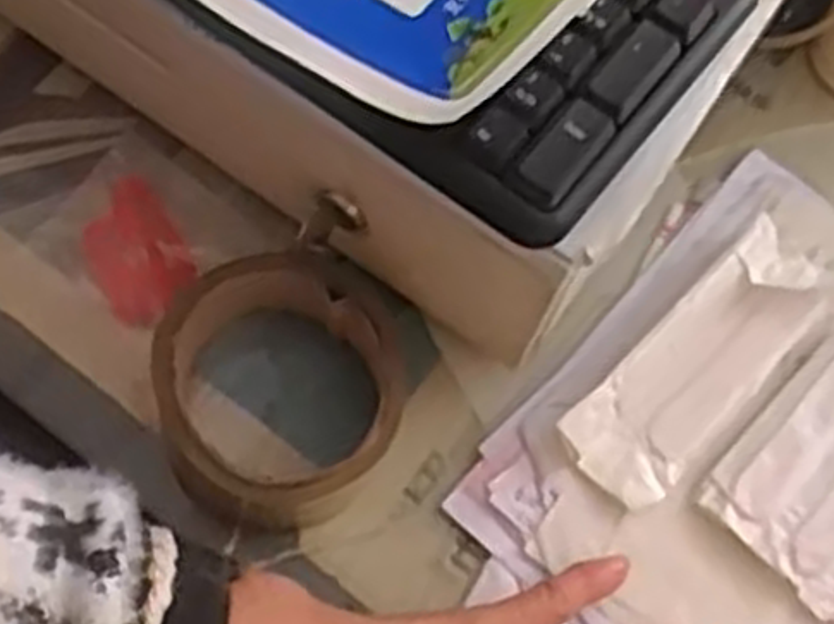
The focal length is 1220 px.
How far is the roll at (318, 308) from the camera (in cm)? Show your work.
Opposite edges: (277, 251), (277, 534)
True span ≈ 10.4 cm
Span in the image = 534 − 251 = 283 px
Depth = focal length × true span ÷ span in the image = 1220 × 10.4 ÷ 283 = 44.8 cm
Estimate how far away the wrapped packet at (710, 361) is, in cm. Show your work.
Opposite edges: (808, 257), (590, 482)
True span ≈ 11.7 cm
Span in the image = √((808 − 590)² + (482 − 257)²) = 313 px
Depth = focal length × true span ÷ span in the image = 1220 × 11.7 ÷ 313 = 45.6 cm
